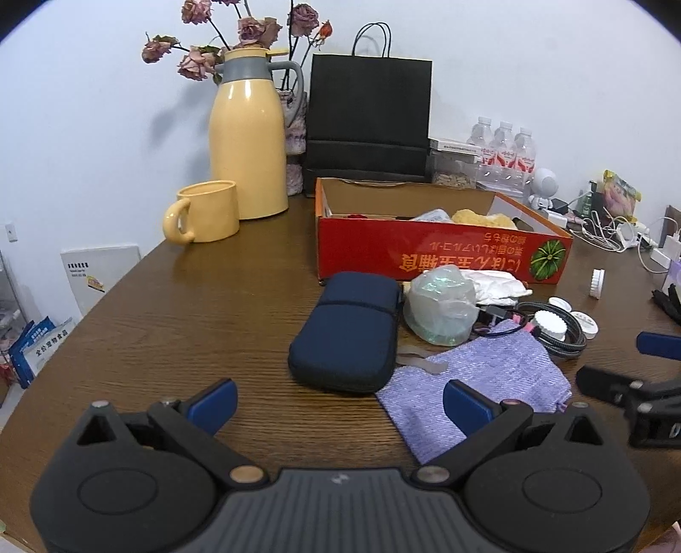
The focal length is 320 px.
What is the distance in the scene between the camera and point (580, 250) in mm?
503

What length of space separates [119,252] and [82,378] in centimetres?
84.9

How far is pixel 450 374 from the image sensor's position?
0.718ft

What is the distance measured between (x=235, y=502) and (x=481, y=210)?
596mm

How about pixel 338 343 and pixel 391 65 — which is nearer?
pixel 338 343

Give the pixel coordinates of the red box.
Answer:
(443, 260)

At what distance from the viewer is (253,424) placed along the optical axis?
0.615 feet

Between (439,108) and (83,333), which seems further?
(439,108)

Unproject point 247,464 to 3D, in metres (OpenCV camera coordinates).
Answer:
(-0.021, 0.036, 0.063)

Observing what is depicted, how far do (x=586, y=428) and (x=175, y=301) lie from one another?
34.6cm

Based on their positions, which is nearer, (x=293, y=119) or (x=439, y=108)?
(x=293, y=119)

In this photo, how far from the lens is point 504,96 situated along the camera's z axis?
0.593 m

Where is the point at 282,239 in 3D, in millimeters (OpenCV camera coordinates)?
(-86, -99, 447)

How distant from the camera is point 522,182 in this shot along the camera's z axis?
675mm

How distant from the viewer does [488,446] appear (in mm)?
69

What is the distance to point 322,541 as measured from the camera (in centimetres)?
4.1

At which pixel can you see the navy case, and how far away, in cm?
(347, 332), 22.3 cm

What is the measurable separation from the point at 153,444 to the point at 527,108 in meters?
0.943

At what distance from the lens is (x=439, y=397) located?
0.201 m
